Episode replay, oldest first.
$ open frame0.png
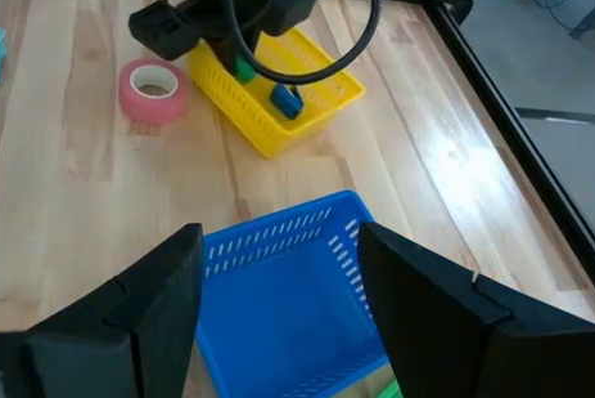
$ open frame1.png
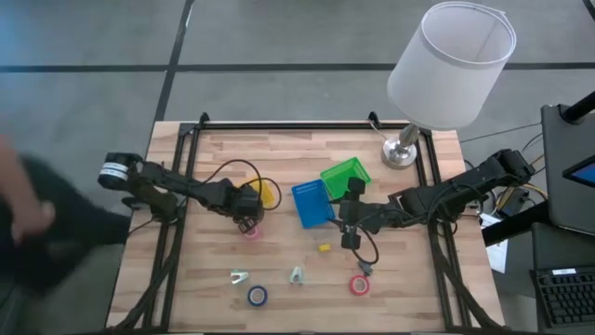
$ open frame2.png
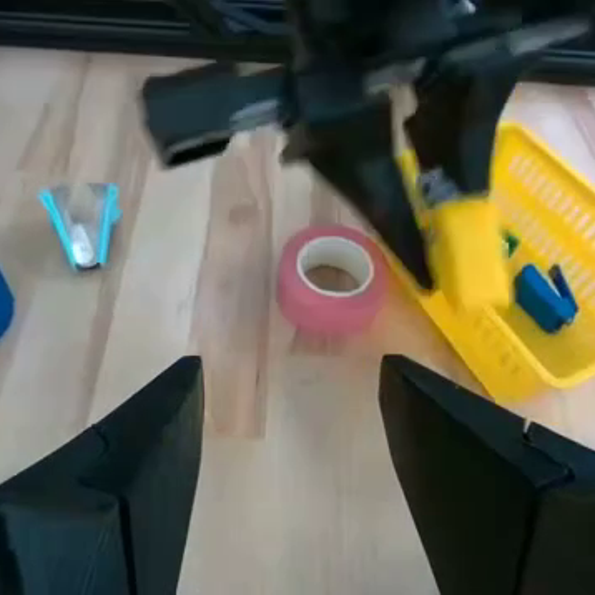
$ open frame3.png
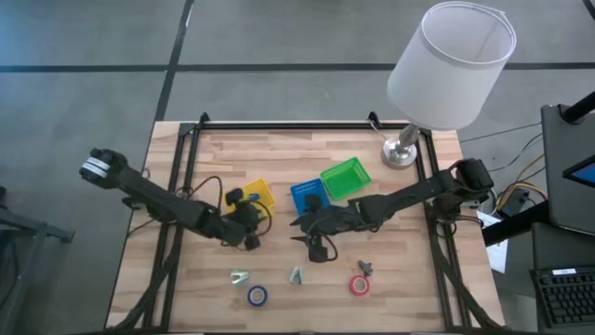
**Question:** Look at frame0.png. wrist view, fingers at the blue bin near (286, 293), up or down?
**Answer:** down

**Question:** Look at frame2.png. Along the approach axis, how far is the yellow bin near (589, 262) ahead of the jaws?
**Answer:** 7.6 inches

